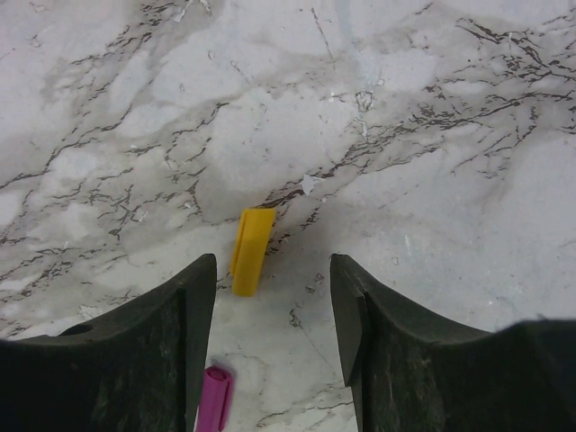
Sliding a ruler held flat across the picture from its top edge downward, which of the magenta cap located at <217, 387> or the yellow cap located at <256, 220> does the ruler reach first?
=> the yellow cap
Suppose the image is rotated 180 degrees. Which of the magenta cap located at <217, 387> or the yellow cap located at <256, 220> would end up nearer the bottom edge?
=> the yellow cap
